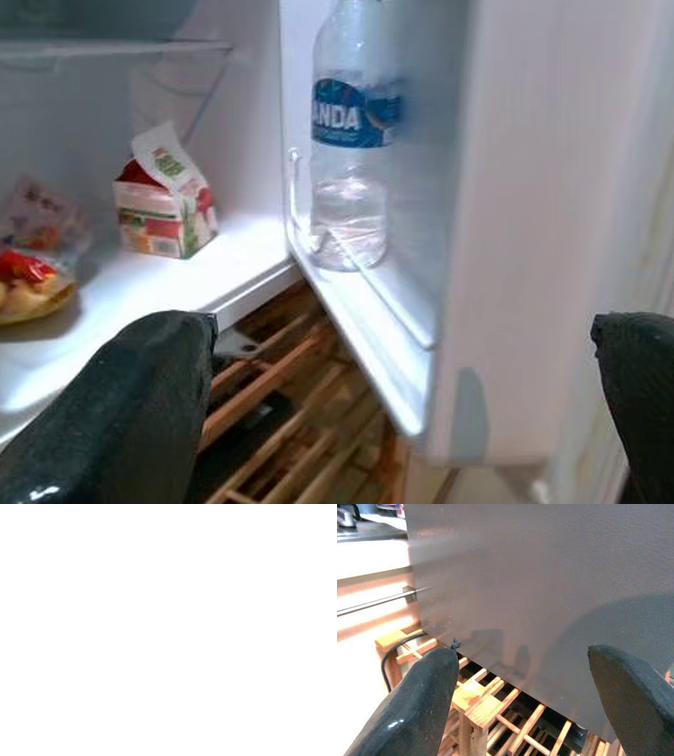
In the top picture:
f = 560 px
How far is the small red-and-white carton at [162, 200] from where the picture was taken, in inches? About 20.2 inches
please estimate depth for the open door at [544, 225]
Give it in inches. About 8.7 inches
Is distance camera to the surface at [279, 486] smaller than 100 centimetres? Yes
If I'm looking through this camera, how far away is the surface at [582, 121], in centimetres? About 20.5 centimetres
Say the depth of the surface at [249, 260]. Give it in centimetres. About 54.6 centimetres
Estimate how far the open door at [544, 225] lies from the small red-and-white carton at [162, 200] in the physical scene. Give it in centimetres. About 37.9 centimetres
